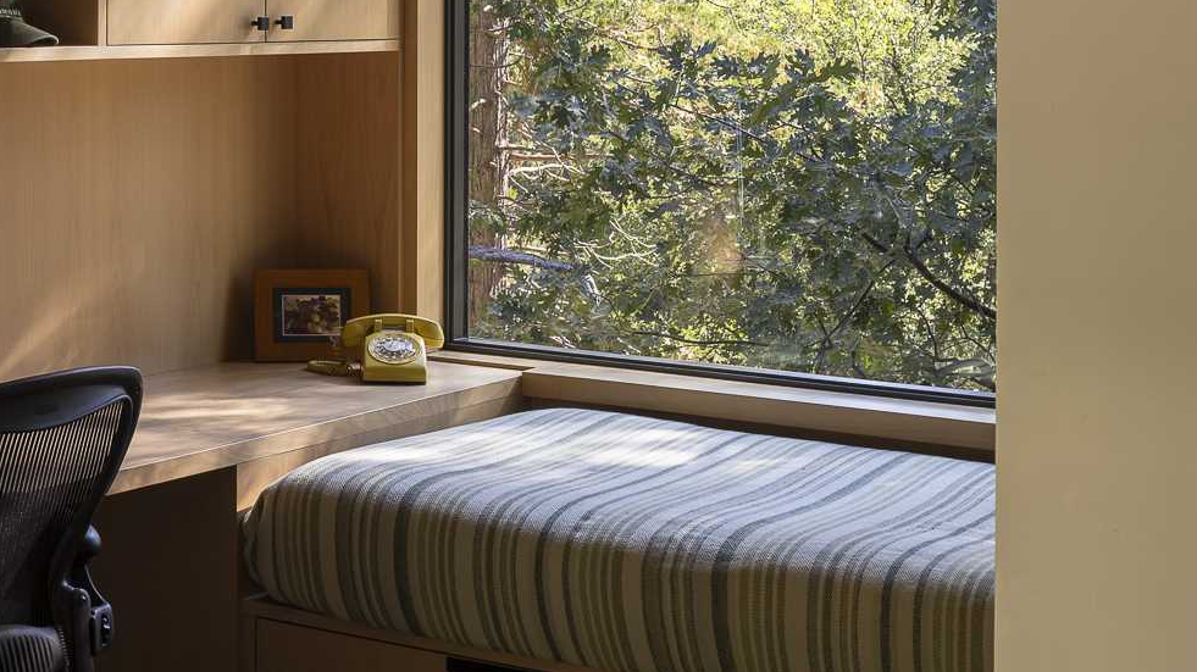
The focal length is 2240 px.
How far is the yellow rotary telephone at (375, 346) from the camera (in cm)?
446.9
